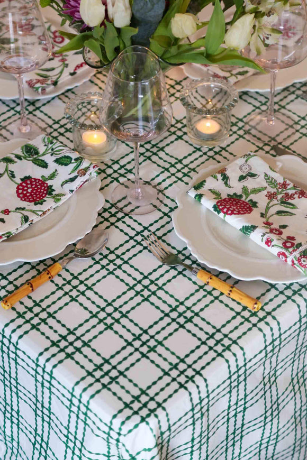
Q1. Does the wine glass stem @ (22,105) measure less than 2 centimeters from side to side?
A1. Yep.

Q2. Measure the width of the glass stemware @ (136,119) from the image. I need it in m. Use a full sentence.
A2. The glass stemware @ (136,119) is approximately 0.09 meters in width.

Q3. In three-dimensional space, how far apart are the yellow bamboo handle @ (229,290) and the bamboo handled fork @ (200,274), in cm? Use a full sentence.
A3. distance from the yellow bamboo handle @ (229,290) to the bamboo handled fork @ (200,274) is roughly 5 centimeters

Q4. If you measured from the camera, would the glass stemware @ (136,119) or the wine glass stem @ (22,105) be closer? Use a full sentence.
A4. In the depth comparison of the glass stemware @ (136,119) and the wine glass stem @ (22,105), the closer one is the glass stemware.

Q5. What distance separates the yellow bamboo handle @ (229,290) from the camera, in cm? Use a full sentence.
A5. The depth of the yellow bamboo handle @ (229,290) is 113 centimeters.

